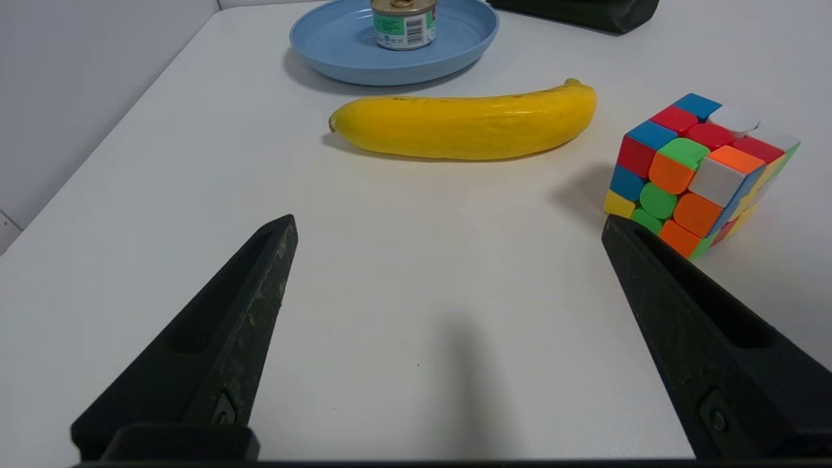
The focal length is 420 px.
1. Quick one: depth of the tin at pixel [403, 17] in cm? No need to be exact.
The tin at pixel [403, 17] sits about 39cm away.
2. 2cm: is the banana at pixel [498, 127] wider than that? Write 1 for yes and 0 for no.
1
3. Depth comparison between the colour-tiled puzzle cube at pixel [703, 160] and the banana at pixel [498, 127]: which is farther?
It would be the banana.
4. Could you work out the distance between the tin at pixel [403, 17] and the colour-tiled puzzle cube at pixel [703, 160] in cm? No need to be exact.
roughly 30cm
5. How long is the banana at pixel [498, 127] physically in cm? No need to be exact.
Looks like 17cm.
